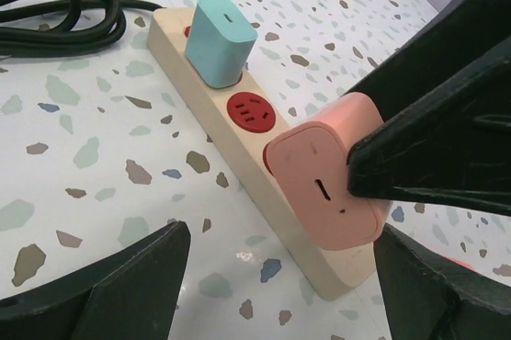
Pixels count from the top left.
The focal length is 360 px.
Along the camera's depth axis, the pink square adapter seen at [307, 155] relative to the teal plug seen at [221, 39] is closer.
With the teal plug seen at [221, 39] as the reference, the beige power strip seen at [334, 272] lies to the right in the picture.
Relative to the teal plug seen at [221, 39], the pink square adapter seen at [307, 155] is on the right in the image.
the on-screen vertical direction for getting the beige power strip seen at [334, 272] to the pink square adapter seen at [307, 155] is up
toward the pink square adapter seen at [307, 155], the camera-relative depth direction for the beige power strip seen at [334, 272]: closer
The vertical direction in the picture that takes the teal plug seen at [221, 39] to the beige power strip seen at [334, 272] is down.
